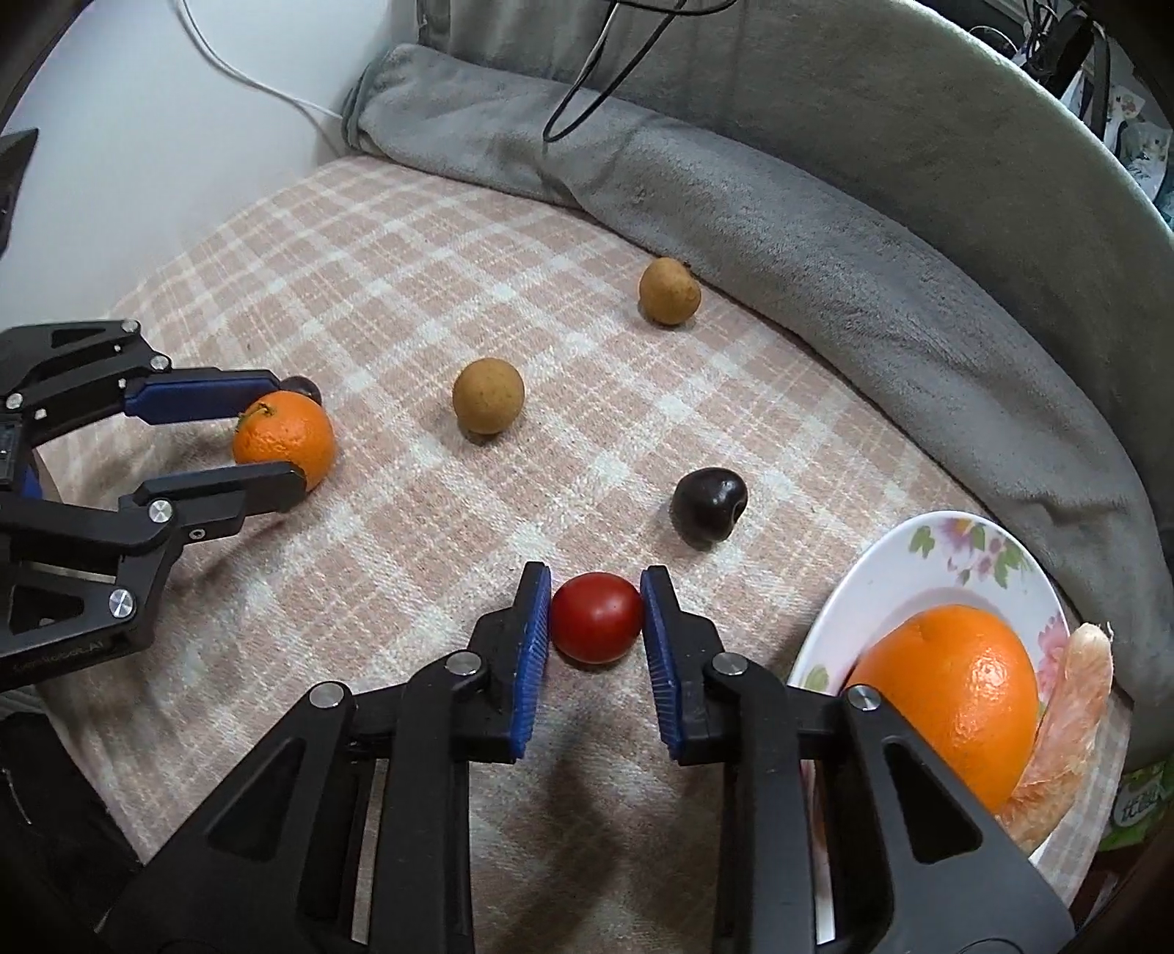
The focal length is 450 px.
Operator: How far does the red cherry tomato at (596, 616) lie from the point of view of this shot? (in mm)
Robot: 109
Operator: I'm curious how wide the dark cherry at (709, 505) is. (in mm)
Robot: 22
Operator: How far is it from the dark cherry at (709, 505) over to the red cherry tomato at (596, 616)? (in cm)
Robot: 5.1
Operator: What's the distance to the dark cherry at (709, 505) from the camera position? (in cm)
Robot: 13.5
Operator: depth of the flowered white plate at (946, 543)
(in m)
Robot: 0.123
